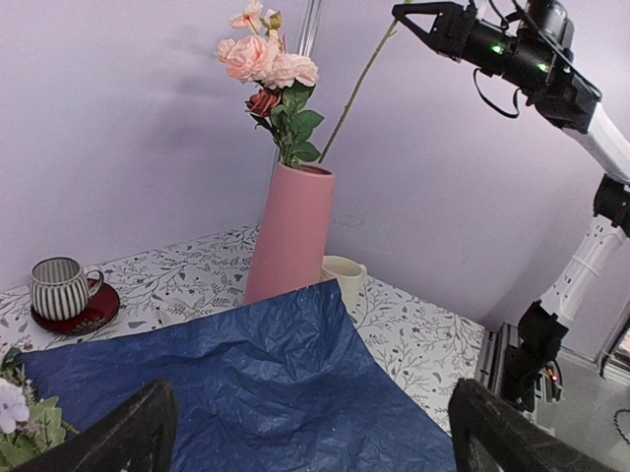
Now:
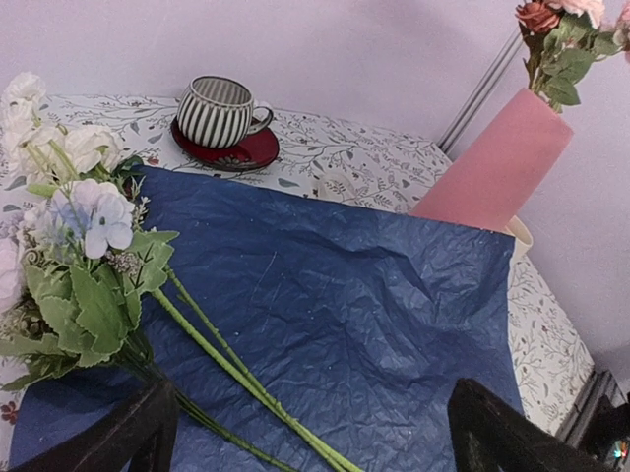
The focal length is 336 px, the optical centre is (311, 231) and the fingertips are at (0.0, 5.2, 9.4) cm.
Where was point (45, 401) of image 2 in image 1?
out of view
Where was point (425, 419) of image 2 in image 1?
[317, 455]
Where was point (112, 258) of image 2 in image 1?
[22, 429]
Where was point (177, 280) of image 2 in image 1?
[78, 432]
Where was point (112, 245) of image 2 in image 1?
[18, 420]
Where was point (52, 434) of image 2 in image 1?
out of view
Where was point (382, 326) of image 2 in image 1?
[248, 403]
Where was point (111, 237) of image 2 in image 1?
[16, 415]
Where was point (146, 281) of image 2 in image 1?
[53, 438]
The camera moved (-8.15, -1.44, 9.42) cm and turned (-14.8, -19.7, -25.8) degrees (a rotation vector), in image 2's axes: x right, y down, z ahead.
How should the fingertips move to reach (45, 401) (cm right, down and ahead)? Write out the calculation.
In image 1: out of view, so can't triangulate
Estimated depth ≈ 15.8 cm
Right of the camera ≈ -18.2 cm
Down from the camera ≈ 11.6 cm
From the fingertips = (right, down, depth) - fingertips = (-18.2, 11.6, 15.8) - (0.0, 5.2, 9.4) = (-18.2, 6.4, 6.4) cm
Would closing now pinch that exact spot? no
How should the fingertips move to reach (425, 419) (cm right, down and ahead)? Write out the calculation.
In image 1: (317, 455)
Lens distortion: too large to triangulate
Estimated depth ≈ 28.8 cm
Right of the camera ≈ 11.4 cm
Down from the camera ≈ 18.9 cm
From the fingertips = (right, down, depth) - fingertips = (11.4, 18.9, 28.8) - (0.0, 5.2, 9.4) = (11.4, 13.7, 19.4) cm
Would closing now pinch that exact spot? no
